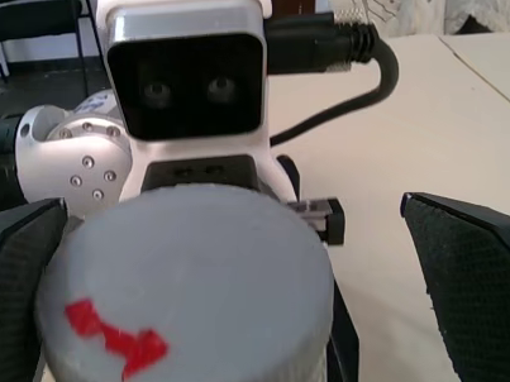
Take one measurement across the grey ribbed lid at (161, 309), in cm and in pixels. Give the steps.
Physical size ≈ 4.5 cm
Edge pixels: (37, 309), (330, 309)
Size in pixels = 330 − 37 = 293 px
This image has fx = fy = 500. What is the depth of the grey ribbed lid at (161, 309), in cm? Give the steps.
Distance = focal length × physical size / size in pixels = 500 × 4.5 / 293 = 7.7 cm
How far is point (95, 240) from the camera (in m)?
0.089
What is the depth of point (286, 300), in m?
0.074
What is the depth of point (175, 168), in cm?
15.7
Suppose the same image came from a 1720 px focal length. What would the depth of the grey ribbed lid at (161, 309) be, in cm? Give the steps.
Distance = focal length × physical size / size in pixels = 1720 × 4.5 / 293 = 26.4 cm
